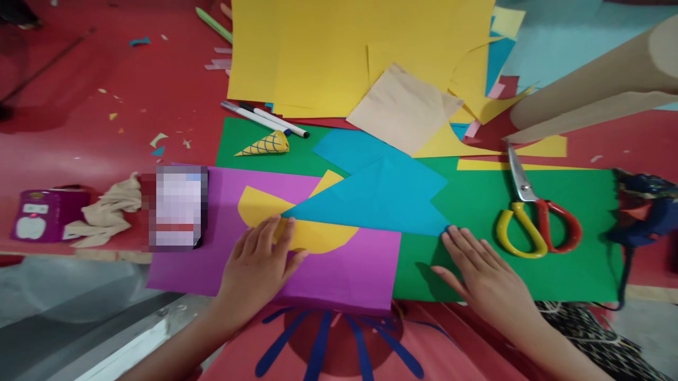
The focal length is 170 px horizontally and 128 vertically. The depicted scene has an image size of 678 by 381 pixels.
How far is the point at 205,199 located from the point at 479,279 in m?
0.41

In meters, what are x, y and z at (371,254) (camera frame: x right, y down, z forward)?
(0.045, 0.127, 0.253)

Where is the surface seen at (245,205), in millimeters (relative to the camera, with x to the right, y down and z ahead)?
(-154, 29, 263)

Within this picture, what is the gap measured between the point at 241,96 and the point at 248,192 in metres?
0.20

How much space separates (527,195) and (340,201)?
0.28 meters

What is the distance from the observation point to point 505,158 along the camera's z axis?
260mm

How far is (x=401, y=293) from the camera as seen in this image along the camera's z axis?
25.0 centimetres

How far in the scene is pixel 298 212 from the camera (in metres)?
0.26

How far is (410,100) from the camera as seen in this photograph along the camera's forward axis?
0.781ft

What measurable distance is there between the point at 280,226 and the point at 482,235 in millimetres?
308

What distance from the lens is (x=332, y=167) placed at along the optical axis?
0.26 m

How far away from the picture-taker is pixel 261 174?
0.871 ft

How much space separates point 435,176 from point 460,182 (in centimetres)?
4.0

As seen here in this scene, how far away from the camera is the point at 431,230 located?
0.26 metres

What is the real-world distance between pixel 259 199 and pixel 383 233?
20.6 centimetres

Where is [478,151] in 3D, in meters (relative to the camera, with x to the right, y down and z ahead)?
(0.210, -0.082, 0.256)

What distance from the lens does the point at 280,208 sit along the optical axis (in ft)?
0.85

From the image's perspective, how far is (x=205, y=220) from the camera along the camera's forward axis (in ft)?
0.86
